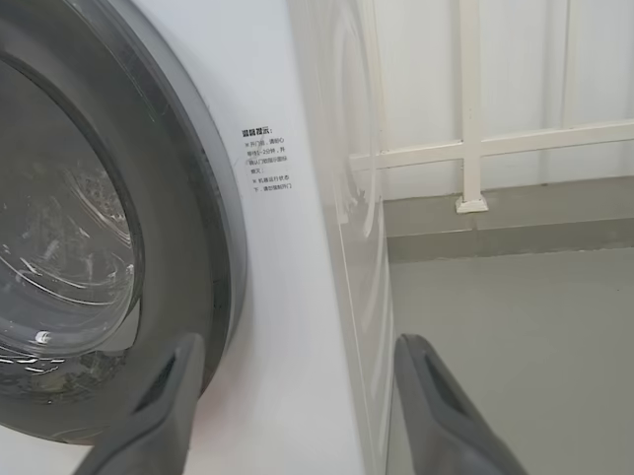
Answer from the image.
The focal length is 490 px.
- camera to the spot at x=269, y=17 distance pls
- 30.4 centimetres
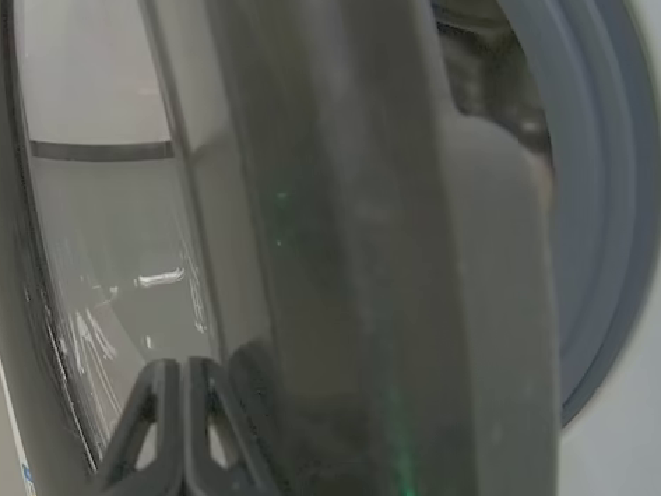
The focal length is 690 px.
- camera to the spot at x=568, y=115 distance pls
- 24.4 centimetres
